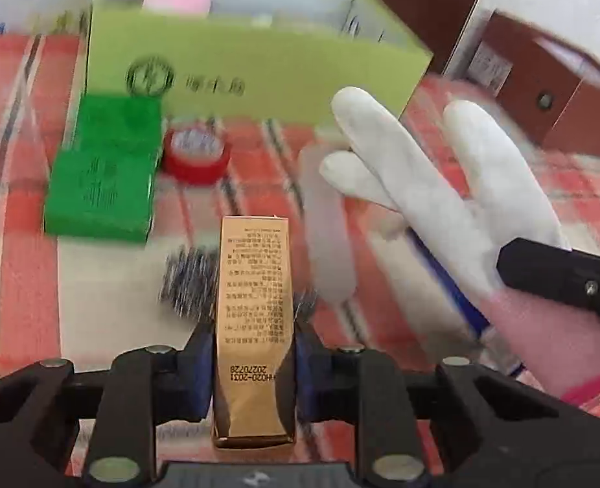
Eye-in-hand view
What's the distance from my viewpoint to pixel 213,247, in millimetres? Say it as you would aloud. Two hundred eighty-two millimetres.
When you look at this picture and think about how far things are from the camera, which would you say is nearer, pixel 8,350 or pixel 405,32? Pixel 8,350.
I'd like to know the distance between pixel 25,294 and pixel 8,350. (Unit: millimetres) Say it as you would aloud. Thirty-four millimetres.
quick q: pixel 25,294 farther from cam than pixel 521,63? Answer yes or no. No.
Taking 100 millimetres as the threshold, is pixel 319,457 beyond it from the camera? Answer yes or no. Yes.
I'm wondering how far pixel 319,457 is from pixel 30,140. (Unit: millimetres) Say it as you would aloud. Two hundred sixty-seven millimetres.
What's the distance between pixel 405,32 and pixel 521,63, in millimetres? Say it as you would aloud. Two hundred forty-four millimetres.
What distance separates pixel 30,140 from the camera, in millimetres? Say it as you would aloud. Two hundred eighty-five millimetres.
